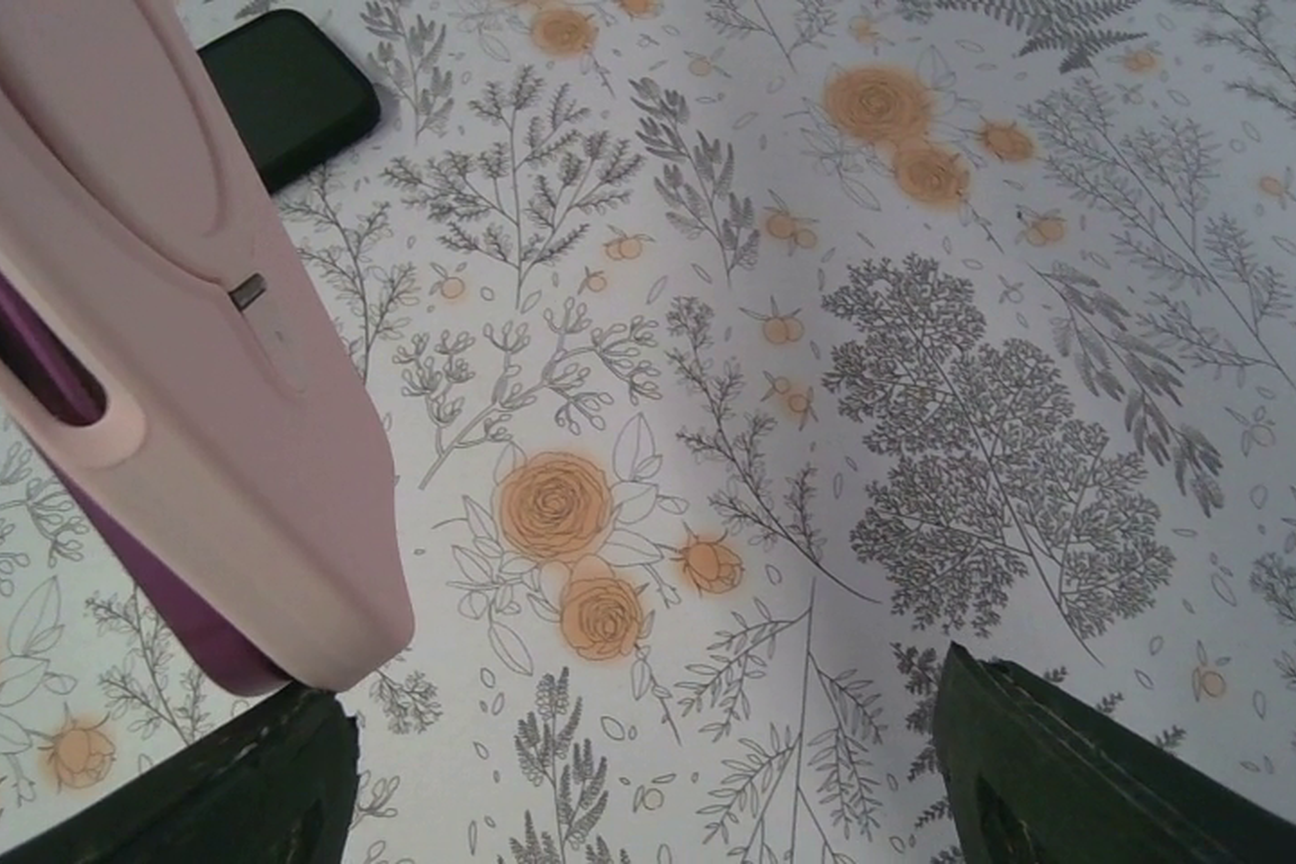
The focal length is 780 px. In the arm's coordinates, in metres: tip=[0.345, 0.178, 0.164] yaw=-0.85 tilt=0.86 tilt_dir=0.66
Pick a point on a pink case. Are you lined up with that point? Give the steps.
Pink case: pixel (72, 193)
Going straight down, the gripper lands at: (632, 751)
Error right in the picture ≈ -0.059 m
Error up in the picture ≈ 0.042 m
Picture right, in the arm's axes = (cos(yaw), sin(yaw)) = (cos(-0.85), sin(-0.85)) = (0.660, -0.751)
Picture up, in the arm's axes = (-sin(yaw), cos(yaw)) = (0.751, 0.660)
Move = error right × picture right + error up × picture up = -0.059 × (0.660, -0.751) + 0.042 × (0.751, 0.660) = (-0.007, 0.072) m
Target = tip + move = (0.345, 0.178) + (-0.007, 0.072) = (0.338, 0.250) m
Length of the move = √((-0.007)² + 0.072²) = 0.072 m
Lined up (within 0.02 m)? 0.072 ≥ 0.02, so no
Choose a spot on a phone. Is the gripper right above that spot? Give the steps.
Phone: pixel (296, 90)
Going straight down, the gripper lands at: (632, 751)
Error right in the picture ≈ -0.145 m
Error up in the picture ≈ 0.252 m
Picture right, in the arm's axes = (cos(yaw), sin(yaw)) = (cos(-0.85), sin(-0.85)) = (0.660, -0.751)
Picture up, in the arm's axes = (-sin(yaw), cos(yaw)) = (0.751, 0.660)
Move = error right × picture right + error up × picture up = -0.145 × (0.660, -0.751) + 0.252 × (0.751, 0.660) = (0.094, 0.275) m
Target = tip + move = (0.345, 0.178) + (0.094, 0.275) = (0.439, 0.453) m
Length of the move = √(0.094² + 0.275²) = 0.291 m
Lined up (within 0.02 m)? 0.291 ≥ 0.02, so no
